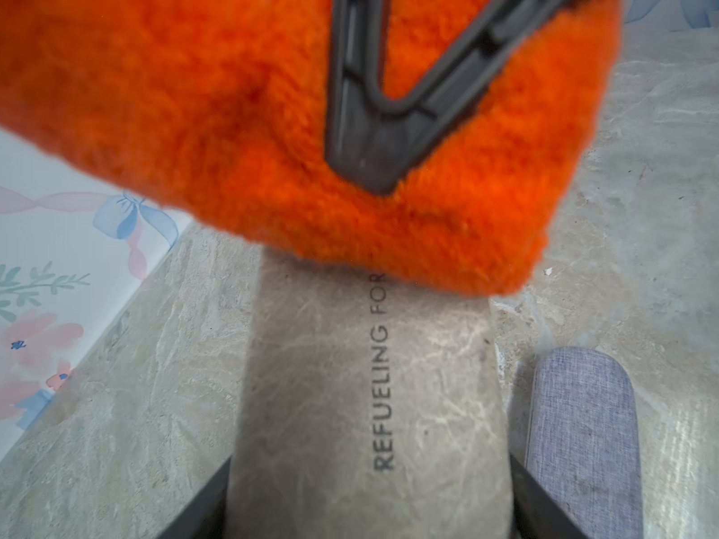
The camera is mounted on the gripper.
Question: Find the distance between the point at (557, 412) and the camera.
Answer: about 19.8 centimetres

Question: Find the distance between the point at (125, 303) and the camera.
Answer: about 48.6 centimetres

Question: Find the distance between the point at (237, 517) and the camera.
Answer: about 6.5 centimetres

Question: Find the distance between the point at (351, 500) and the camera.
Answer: about 6.4 centimetres

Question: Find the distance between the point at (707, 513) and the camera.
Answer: about 17.5 centimetres

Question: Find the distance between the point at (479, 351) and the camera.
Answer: about 7.3 centimetres

